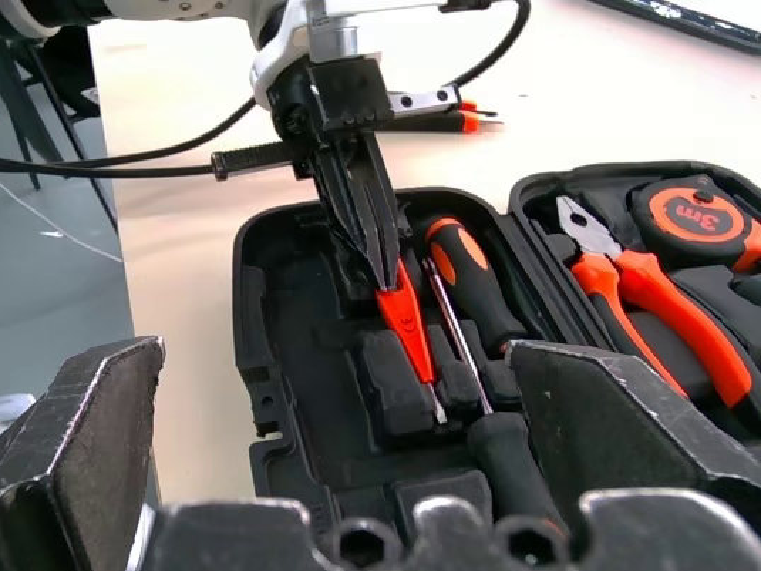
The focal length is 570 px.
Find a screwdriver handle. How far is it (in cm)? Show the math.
Position in the image: (471, 284)
Endpoints: (450, 295), (492, 272)
Apparent size = √((492 − 450)² + (295 − 272)²) = 48 px
Actual size ≈ 2.3 cm
Distance = focal length × actual size ÷ apparent size = 570 × 2.3 ÷ 48 = 27.3 cm
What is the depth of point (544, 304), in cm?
25.6
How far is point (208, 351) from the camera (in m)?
0.279
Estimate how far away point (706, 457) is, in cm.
6.0
